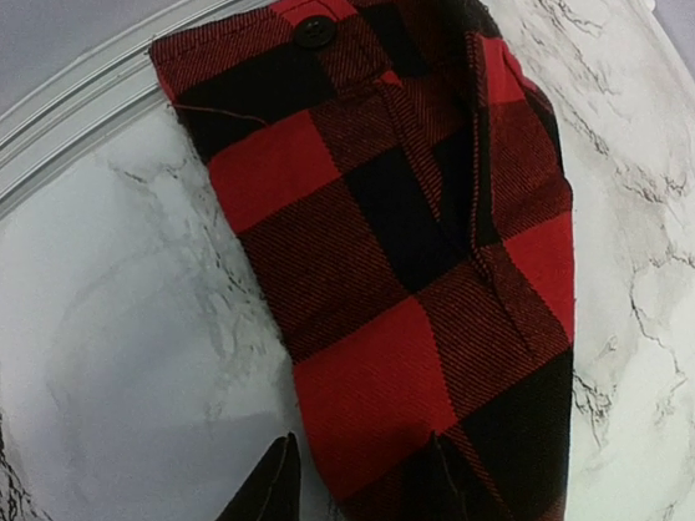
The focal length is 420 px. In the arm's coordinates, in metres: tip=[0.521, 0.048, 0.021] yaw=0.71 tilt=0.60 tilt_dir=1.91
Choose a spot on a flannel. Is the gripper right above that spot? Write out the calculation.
Flannel: at (374, 136)
Spot straight below the gripper: (363, 456)
Error right in the picture ~ 0.006 m
Error up in the picture ~ 0.082 m
Picture right, in the arm's axes = (cos(yaw), sin(yaw)) = (cos(0.71), sin(0.71)) = (0.758, 0.652)
Picture up, in the arm's axes = (-sin(yaw), cos(yaw)) = (-0.652, 0.758)
Move = error right * picture right + error up * picture up = 0.006 * (0.758, 0.652) + 0.082 * (-0.652, 0.758) = (-0.049, 0.066) m
Target = tip + move = (0.521, 0.048) + (-0.049, 0.066) = (0.472, 0.114) m
Distance to move = sqrt((-0.049)**2 + 0.066**2) = 0.082 m
Lined up (within 0.02 m)? 0.082 >= 0.02, so no
